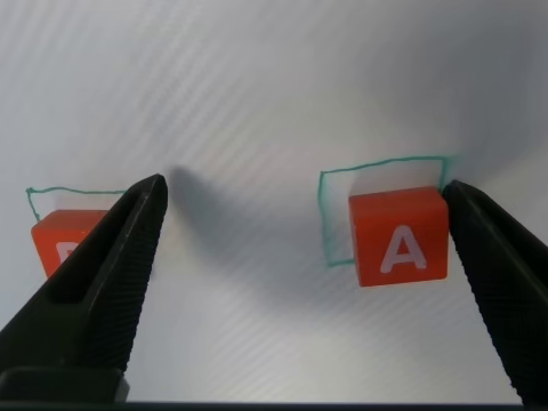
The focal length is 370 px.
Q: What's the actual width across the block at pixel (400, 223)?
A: 3.0 cm.
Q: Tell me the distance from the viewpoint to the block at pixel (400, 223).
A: 11.7 cm.
